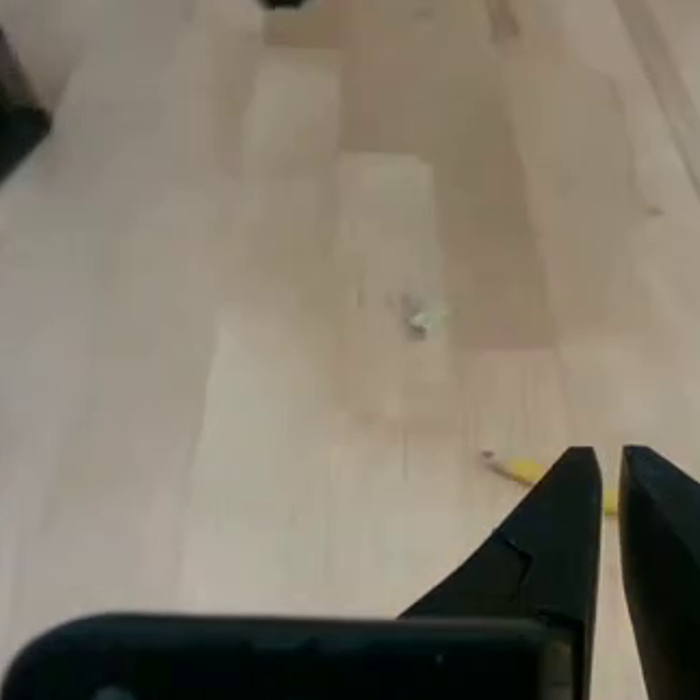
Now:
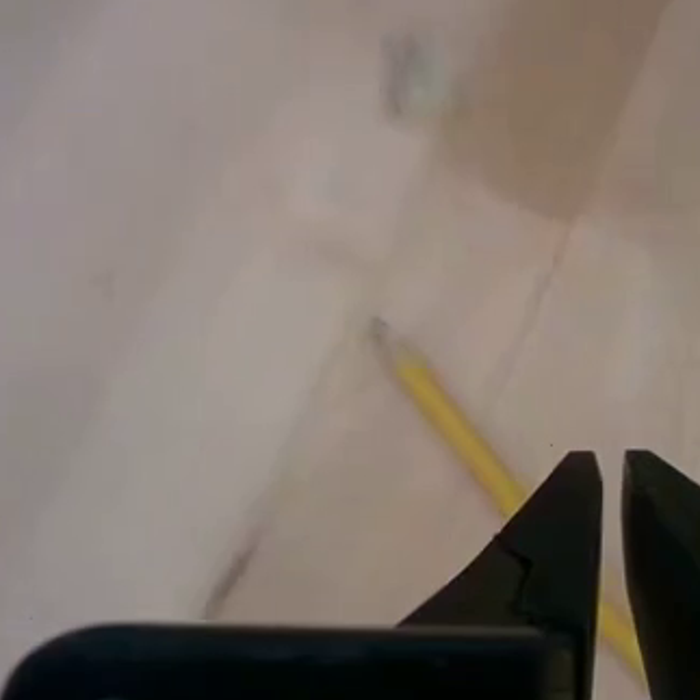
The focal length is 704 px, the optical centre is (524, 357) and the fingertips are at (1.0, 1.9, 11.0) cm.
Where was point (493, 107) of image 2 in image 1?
[474, 303]
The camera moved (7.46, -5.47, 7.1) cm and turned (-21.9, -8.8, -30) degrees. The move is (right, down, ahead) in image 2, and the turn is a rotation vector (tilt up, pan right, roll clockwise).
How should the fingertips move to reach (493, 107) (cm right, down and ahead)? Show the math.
Same point in image 1: (474, 303)
Lens distortion: small
Corrected for the turn = (474, 303) rotated by (21.9, 8.8, 30) degrees = (692, 30)
Shift in x = 692 - 493 = 199 px
Pixels from centre = 692 - 524 = 168 px
Depth = (focal length * move right - pixels from centre * move ahead) / shift = (704 * 7.46 - 168 * 7.1) / 199 = (5251.84 - 1192.8) / 199 = 4059.04 / 199 = 20.4 cm
Right of the camera = (x - centre x) * depth / focal length = (493 - 524) * 20.4 / 704 = -0.9 cm
Down from the camera = (y - centre y) * depth / focal length = (107 - 357) * 20.4 / 704 = -7.2 cm
Offset = (right, down, depth) - fingertips = (-0.9, -7.2, 20.4) - (1.0, 1.9, 11.0) = (-1.9, -9.1, 9.4) cm
If I closed now, would that point be between the fingertips? no
